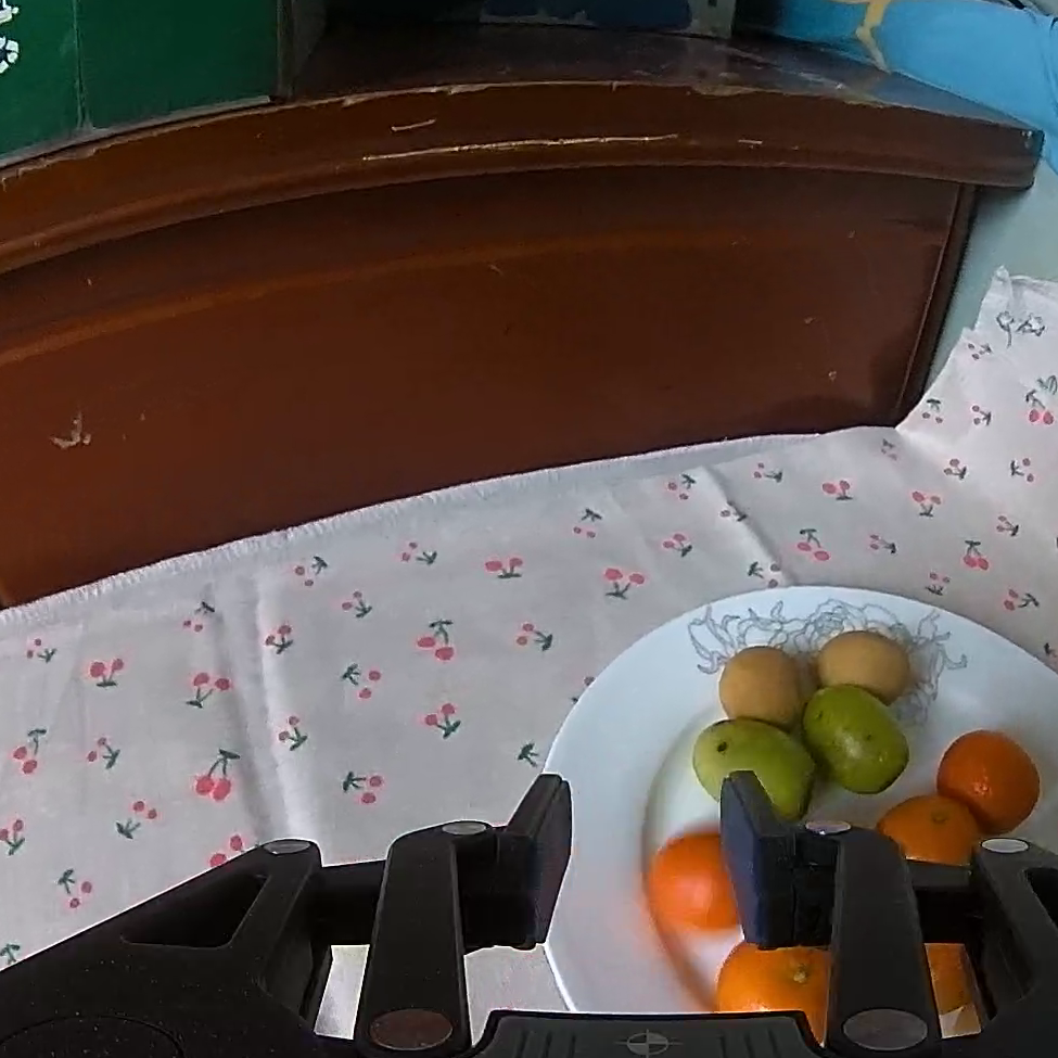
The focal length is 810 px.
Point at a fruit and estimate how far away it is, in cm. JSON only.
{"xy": [856, 741], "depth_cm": 22.7}
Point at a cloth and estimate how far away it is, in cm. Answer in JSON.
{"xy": [362, 678], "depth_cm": 25.4}
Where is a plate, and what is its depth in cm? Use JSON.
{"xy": [622, 751], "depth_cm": 23.6}
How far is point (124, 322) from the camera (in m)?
0.207
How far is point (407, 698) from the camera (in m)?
0.251
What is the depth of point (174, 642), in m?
0.253
